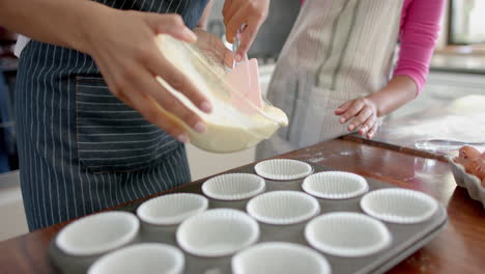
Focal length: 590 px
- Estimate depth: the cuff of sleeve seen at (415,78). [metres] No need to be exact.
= 1.15
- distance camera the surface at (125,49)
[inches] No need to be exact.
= 21
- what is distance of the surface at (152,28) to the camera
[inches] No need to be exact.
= 21
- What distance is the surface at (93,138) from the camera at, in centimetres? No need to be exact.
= 80
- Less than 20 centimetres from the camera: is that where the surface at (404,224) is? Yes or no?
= no
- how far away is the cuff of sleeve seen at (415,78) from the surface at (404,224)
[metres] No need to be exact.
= 0.61
